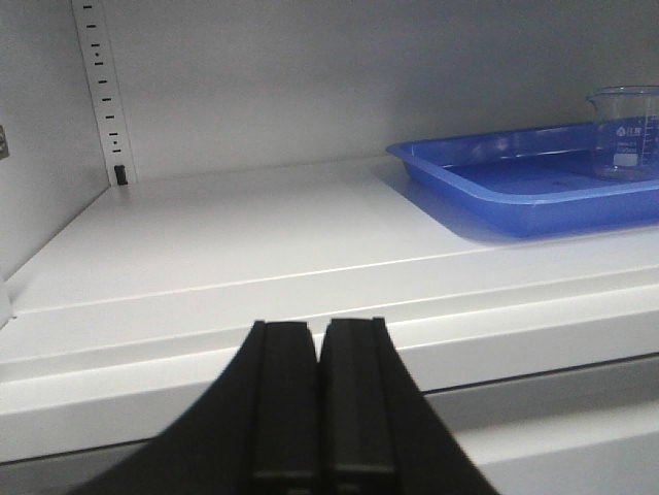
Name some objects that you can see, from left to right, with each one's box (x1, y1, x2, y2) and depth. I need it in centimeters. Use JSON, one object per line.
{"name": "blue plastic tray", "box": [387, 124, 659, 237], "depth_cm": 45.6}
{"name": "clear glass beaker", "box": [587, 86, 659, 180], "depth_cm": 42.1}

